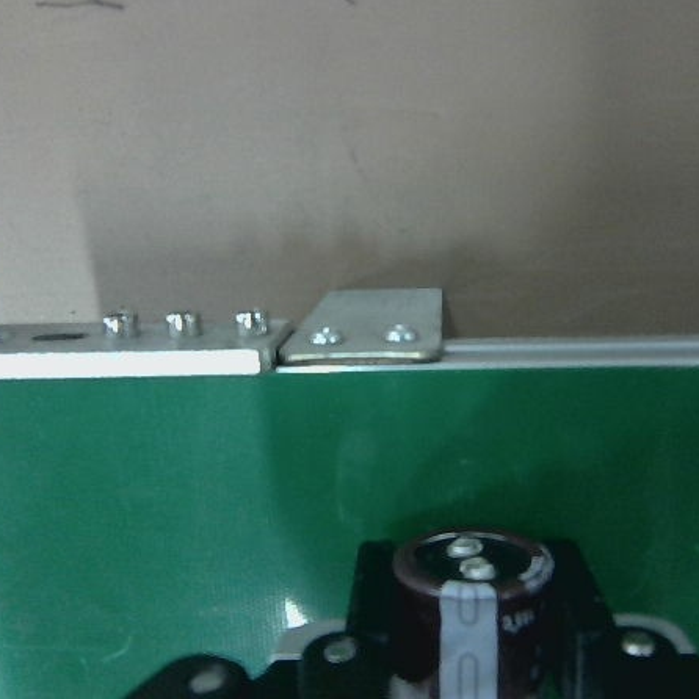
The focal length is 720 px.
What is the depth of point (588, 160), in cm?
20.3
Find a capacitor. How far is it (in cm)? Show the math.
Location: (469, 637)
Edge pixels: (395, 614), (547, 614)
Size in the image = 547 - 395 = 152 px
True size ≈ 2.7 cm
Distance = focal length * true size / size in the image = 720 * 2.7 / 152 = 12.8 cm
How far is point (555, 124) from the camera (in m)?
0.201
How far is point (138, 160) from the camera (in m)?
0.209
